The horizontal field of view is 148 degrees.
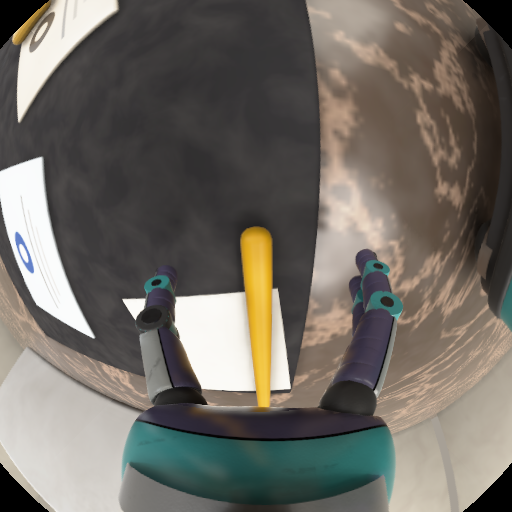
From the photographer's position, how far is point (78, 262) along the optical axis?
0.574ft

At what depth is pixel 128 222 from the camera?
148 millimetres

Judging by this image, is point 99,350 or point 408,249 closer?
point 408,249

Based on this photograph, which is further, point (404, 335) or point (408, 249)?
point (404, 335)

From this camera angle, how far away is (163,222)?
14.7cm

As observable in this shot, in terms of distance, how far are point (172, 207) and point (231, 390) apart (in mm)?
306

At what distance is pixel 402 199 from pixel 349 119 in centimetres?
8.4

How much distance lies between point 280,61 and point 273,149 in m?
0.067

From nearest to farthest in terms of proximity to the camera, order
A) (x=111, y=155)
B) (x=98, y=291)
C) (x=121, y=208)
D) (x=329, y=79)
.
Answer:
1. (x=329, y=79)
2. (x=111, y=155)
3. (x=121, y=208)
4. (x=98, y=291)

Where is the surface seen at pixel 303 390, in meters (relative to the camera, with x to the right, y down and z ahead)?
(0.089, 0.253, 0.307)

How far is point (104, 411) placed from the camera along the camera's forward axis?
0.475 metres

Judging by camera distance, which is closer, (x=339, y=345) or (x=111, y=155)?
(x=111, y=155)

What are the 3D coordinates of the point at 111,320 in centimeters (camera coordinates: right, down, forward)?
(-20.7, 9.2, 22.1)

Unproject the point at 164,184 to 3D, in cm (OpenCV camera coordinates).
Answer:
(-6.9, -5.4, 13.2)

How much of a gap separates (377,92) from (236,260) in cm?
18.4

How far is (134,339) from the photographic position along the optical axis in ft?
0.773

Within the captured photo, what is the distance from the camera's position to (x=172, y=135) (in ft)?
0.375

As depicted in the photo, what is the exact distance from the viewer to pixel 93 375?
0.434m

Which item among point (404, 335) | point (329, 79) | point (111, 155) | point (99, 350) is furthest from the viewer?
point (99, 350)

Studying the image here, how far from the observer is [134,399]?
0.474m

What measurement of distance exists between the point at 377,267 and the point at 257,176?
3.72 inches

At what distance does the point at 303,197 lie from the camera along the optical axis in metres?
0.133

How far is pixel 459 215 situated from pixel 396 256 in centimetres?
10.3
